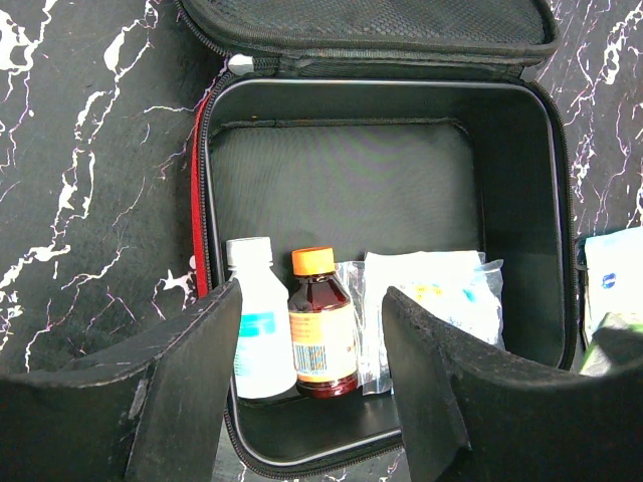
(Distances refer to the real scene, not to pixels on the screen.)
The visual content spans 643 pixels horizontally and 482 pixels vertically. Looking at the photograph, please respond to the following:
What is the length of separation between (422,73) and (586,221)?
28.3cm

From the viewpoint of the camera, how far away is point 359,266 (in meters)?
0.297

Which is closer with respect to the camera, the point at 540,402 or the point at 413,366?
the point at 540,402

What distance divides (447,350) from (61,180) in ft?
0.858

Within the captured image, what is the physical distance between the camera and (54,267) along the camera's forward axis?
0.823 feet

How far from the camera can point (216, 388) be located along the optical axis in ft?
0.381

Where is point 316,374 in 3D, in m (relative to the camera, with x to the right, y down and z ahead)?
(0.002, 0.086, 0.260)

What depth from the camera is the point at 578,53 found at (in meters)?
0.396

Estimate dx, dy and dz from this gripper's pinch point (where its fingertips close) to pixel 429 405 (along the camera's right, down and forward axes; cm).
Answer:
(2.7, 1.7, -6.2)

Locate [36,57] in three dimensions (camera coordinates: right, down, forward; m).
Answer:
(-0.175, -0.117, 0.245)

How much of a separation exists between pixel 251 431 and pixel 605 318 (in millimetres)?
373

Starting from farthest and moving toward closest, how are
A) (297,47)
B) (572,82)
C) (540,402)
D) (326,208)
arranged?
(572,82) > (326,208) > (297,47) > (540,402)

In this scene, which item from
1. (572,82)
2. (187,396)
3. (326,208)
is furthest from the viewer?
(572,82)

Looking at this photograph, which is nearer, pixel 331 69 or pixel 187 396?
pixel 187 396

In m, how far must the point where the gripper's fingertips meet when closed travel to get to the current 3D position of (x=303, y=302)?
0.115

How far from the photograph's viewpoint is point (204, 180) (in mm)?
202

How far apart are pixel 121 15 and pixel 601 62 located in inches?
17.94

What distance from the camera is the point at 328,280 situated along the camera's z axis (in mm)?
270

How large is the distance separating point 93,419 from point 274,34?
0.625 ft

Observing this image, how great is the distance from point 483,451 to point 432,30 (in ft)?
0.773

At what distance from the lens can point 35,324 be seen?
248mm

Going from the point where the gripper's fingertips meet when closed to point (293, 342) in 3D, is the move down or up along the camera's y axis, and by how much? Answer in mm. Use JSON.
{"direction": "down", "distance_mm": 48}

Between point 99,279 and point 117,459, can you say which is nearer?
point 117,459

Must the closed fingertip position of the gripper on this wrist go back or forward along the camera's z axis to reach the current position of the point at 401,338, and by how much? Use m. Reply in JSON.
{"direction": "back", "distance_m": 0.035}

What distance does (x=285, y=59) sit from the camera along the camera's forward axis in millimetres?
205

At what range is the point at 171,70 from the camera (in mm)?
271

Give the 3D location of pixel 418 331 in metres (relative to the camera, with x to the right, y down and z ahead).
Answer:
(0.026, 0.022, 0.097)
